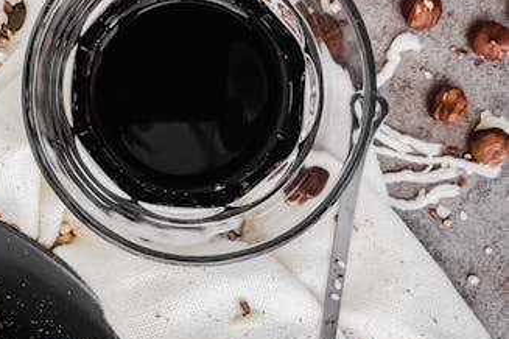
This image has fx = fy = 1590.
The photo places the metal spoon seen at 333,296 at a depth of 53 centimeters.
From the viewpoint of this photo, point 489,226 is 55 centimeters away.
By my estimate, the clear drinking glass is 49 centimeters from the camera.
